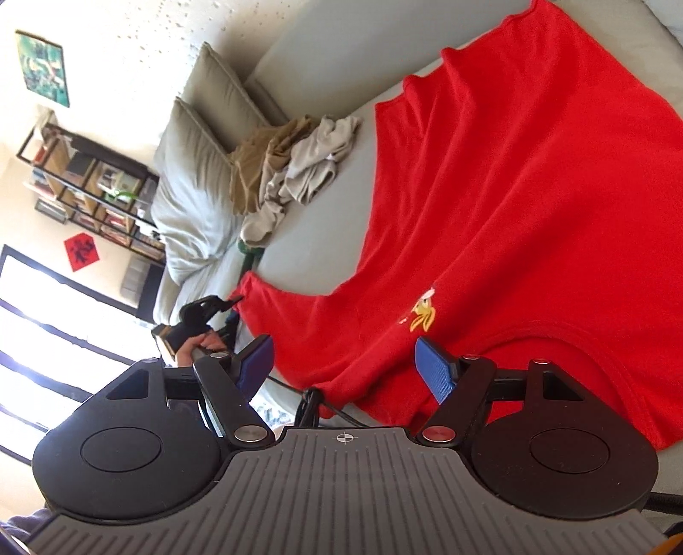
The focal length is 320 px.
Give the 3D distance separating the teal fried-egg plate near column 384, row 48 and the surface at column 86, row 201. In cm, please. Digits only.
not found

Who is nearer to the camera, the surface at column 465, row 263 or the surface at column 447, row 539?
surface at column 447, row 539

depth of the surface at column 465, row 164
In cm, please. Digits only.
31.1

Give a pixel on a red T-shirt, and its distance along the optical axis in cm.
column 512, row 214, 23.4cm

